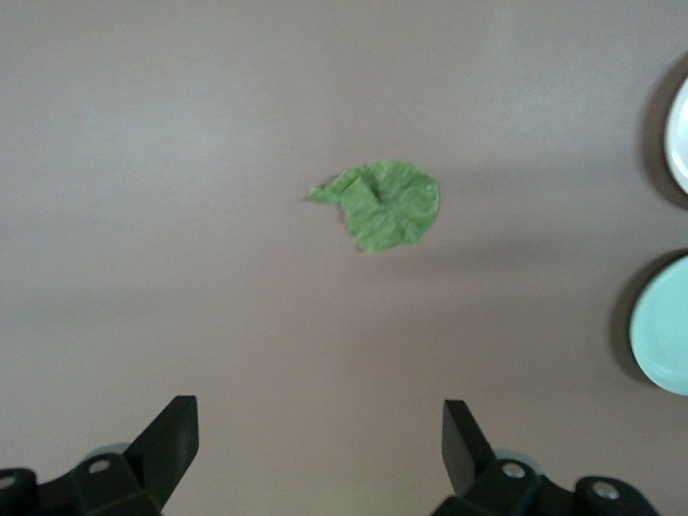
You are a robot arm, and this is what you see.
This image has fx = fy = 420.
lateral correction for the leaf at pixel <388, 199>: right 58 millimeters
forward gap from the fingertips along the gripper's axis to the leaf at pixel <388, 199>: 337 millimeters
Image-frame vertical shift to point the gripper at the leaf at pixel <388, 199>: up
